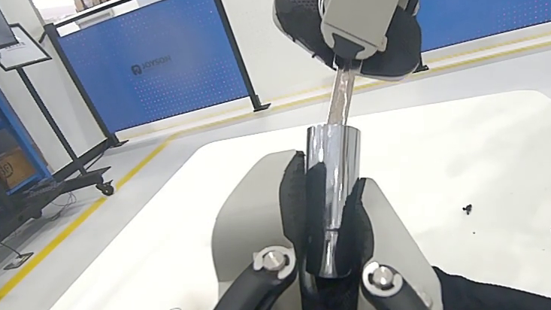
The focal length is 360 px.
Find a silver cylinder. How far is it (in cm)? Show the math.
Pixel: (332, 145)
Opposite edges: (329, 278), (333, 124)
Apparent span = √((333 - 329)² + (278 - 124)²) = 154 px
Real span ≈ 5.0 cm
Depth = focal length · real span / apparent span = 360 · 5.0 / 154 = 11.7 cm
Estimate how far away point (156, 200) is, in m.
0.510
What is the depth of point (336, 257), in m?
0.111
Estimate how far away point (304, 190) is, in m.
0.123
